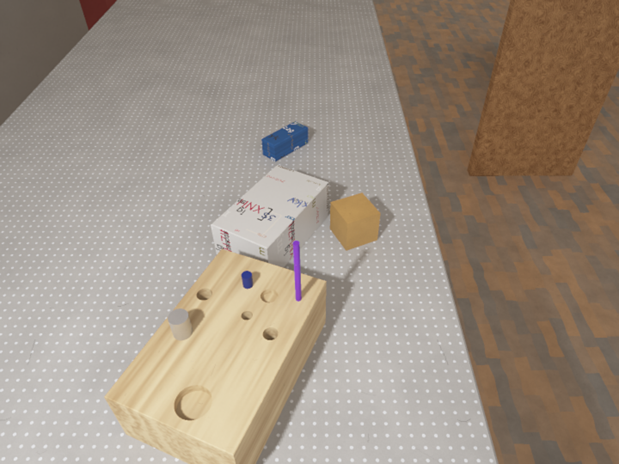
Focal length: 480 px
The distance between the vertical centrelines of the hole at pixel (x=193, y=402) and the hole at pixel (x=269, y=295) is 9.7 cm.
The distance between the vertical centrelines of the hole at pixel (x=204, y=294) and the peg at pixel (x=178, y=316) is 3.6 cm.
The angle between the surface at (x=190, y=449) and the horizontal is 90°.
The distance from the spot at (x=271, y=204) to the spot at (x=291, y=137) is 16.2 cm.
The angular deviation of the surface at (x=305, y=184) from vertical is 90°.
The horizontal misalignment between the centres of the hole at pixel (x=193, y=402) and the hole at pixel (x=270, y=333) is 6.9 cm.
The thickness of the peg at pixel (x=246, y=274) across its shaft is 0.8 cm.
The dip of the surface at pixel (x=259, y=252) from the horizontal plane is 90°.
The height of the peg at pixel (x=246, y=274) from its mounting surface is 1.2 cm.
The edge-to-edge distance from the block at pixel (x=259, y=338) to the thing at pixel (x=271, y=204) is 2.1 cm.
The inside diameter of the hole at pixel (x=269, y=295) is 1.4 cm.
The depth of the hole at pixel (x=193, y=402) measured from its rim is 0.7 cm.
